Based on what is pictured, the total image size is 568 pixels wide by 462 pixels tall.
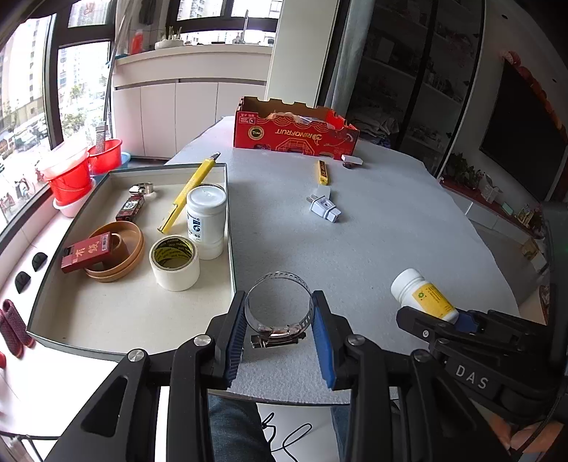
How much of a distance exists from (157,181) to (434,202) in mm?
618

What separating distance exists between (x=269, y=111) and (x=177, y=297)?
62.8 cm

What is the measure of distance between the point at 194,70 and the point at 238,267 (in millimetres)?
1338

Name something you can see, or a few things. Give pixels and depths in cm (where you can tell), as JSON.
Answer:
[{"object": "white tape roll", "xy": [174, 262]}, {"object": "brown ring", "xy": [134, 254]}, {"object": "white jar", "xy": [206, 219], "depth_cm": 19.5}, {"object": "small clamp", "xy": [141, 189], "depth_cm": 27.4}, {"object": "yellow pen", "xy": [193, 182]}, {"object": "shallow tray", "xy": [231, 247]}]

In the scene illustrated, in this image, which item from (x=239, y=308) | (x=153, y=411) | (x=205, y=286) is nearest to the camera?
(x=153, y=411)

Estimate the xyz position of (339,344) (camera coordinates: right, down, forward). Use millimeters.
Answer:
(21, 42, 75)

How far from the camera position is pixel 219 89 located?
1.087 m

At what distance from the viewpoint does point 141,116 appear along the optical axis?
1180 mm

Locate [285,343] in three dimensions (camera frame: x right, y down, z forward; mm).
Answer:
(1, 58, 107)

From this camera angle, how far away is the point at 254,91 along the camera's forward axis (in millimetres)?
1092

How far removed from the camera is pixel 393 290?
0.175m

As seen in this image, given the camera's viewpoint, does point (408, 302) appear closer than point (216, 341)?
No

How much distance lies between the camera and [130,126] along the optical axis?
122.2cm

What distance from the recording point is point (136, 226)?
0.723ft

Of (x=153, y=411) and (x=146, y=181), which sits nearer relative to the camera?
(x=153, y=411)

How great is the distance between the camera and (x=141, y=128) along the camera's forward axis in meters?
1.237

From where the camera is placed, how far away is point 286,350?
0.574ft

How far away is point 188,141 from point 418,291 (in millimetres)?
1518
